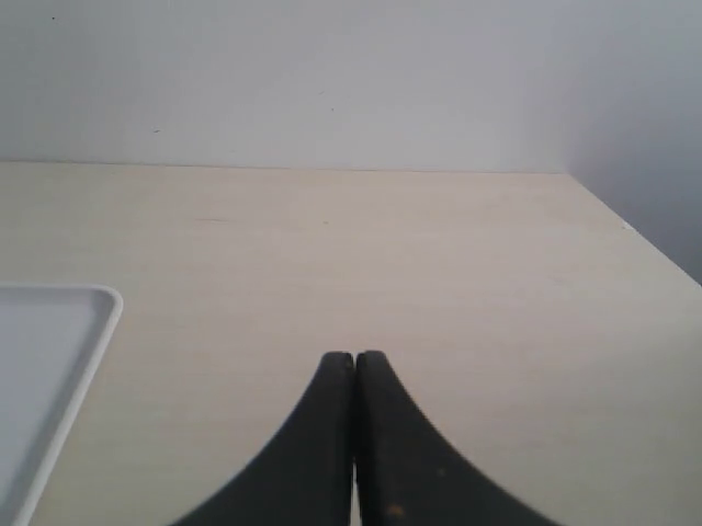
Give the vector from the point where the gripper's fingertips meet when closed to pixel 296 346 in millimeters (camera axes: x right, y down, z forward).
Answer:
(-41, 45, 288)

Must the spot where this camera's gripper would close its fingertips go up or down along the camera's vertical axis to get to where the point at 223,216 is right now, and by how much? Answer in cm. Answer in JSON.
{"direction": "up", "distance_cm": 6.2}

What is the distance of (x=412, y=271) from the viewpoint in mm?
513

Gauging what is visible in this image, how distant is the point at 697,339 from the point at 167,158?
592 mm

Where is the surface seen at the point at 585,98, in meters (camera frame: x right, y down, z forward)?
(0.303, -0.186, 0.700)

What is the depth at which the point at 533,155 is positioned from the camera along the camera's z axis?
28.99 inches

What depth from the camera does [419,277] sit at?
1.655 feet

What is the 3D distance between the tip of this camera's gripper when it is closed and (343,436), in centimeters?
3.5

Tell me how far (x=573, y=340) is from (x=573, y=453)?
121 mm

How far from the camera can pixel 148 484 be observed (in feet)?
0.99

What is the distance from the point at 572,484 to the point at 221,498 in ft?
1.05

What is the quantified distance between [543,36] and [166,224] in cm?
48.5

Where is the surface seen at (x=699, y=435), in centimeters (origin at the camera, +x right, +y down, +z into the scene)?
(23.8, 13.1, 37.0)

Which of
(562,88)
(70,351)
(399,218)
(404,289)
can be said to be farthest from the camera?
(562,88)

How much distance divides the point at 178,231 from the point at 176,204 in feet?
0.20

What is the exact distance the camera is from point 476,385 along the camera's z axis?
1.279ft

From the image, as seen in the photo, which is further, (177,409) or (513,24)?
(513,24)

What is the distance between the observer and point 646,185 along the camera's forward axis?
78.9 cm

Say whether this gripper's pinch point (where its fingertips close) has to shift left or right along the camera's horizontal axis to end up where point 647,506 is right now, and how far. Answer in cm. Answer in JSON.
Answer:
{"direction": "right", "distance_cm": 17.3}

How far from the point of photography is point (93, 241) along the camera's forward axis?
1.662ft

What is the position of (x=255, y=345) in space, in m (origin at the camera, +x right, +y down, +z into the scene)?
(-0.071, 0.077, 0.405)

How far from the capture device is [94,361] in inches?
14.58

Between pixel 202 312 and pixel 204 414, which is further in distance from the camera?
pixel 202 312

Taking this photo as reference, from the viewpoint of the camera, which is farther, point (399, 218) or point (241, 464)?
point (399, 218)

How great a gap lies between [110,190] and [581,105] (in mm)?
587

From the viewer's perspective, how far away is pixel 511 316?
1.534 feet

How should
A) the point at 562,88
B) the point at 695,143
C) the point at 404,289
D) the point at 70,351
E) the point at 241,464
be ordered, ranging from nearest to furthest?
the point at 241,464, the point at 70,351, the point at 404,289, the point at 562,88, the point at 695,143
